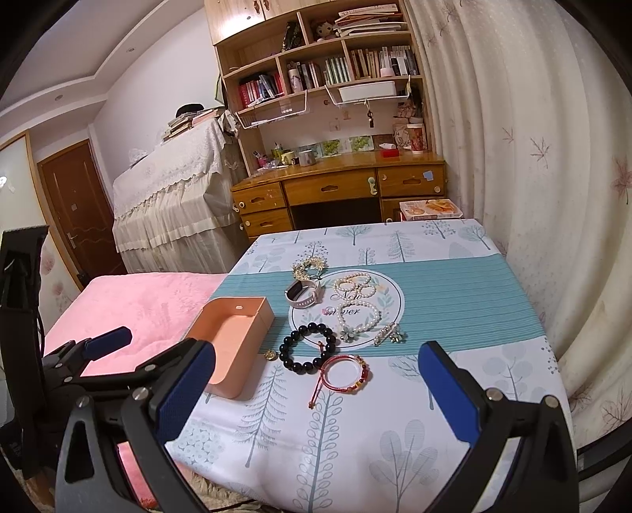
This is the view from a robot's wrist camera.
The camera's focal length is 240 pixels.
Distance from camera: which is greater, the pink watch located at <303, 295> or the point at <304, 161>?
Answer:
the point at <304, 161>
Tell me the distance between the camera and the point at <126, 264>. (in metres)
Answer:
~1.880 m
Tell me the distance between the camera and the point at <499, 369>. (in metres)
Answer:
~0.234 m
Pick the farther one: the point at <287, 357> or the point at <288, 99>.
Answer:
the point at <288, 99>
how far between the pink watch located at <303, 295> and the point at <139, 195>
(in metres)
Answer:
~1.900 m
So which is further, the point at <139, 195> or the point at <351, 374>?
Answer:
the point at <139, 195>
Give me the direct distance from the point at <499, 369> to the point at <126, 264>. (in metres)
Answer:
~2.719 m
